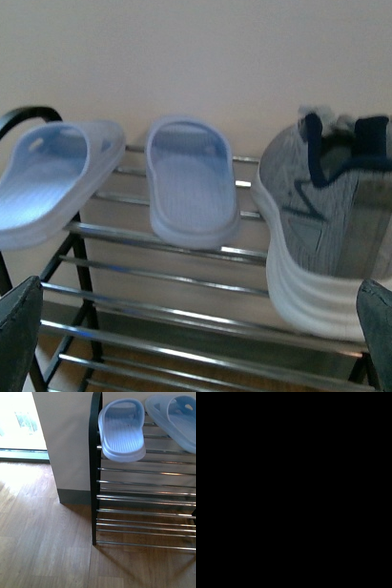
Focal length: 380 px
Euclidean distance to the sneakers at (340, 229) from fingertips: 15 centimetres
